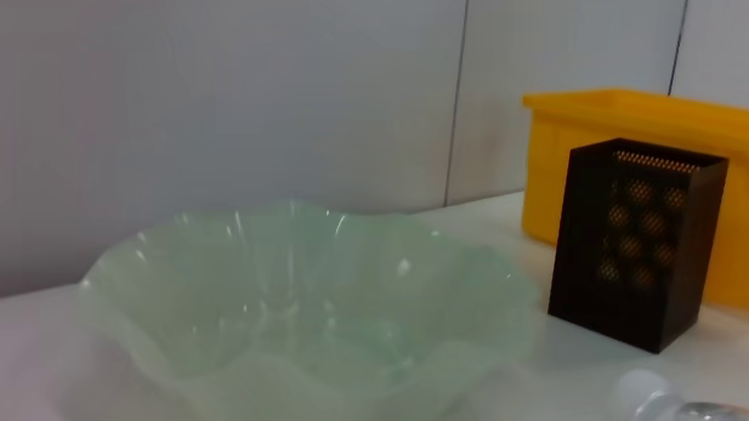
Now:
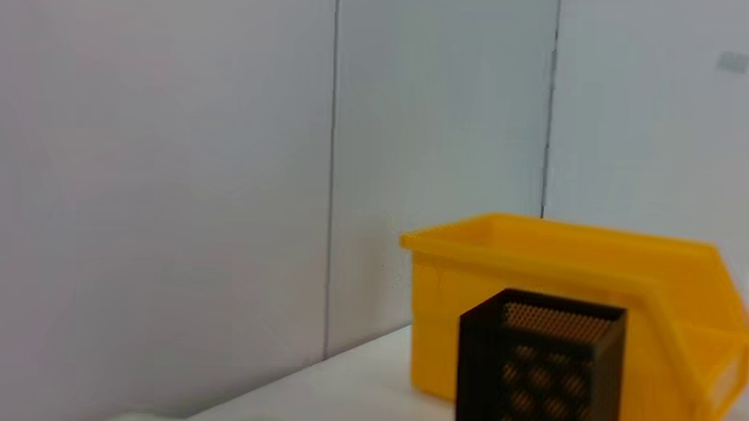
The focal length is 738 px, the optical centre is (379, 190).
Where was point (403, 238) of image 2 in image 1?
[525, 98]
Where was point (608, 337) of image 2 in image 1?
[706, 174]
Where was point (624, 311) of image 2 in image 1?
[725, 159]
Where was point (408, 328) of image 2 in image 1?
[522, 193]
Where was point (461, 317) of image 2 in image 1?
[572, 151]
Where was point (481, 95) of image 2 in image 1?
out of view
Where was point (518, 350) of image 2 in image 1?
[621, 179]
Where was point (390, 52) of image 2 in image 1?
out of view
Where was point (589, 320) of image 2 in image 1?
[691, 168]
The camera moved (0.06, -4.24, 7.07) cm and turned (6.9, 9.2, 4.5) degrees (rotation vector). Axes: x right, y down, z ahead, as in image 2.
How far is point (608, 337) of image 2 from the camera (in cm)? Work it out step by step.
Same point in image 1: (706, 174)
Lens distortion: small
With the camera's turn undone = (706, 174) rotated by (-6.9, -9.2, -4.5) degrees = (575, 242)
Parallax in y = 242 - 337 = -95 px
Pixels from centre = 242 - 190 = 52 px
Depth = (focal length * move down - pixels from centre * move ahead) / parallax = (738 * (-4.24) - 52 * 7.07) / (-95) = (-3129.12 - 367.64) / (-95) = -3496.76 / (-95) = 36.8 cm
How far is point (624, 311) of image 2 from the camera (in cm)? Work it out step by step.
Same point in image 1: (725, 159)
Lens distortion: small
With the camera's turn undone = (725, 159) rotated by (-6.9, -9.2, -4.5) degrees = (590, 226)
Parallax in y = 226 - 311 = -85 px
Pixels from centre = 226 - 190 = 36 px
Depth = (focal length * move down - pixels from centre * move ahead) / parallax = (738 * (-4.24) - 36 * 7.07) / (-85) = (-3129.12 - 254.52) / (-85) = -3383.64 / (-85) = 39.8 cm
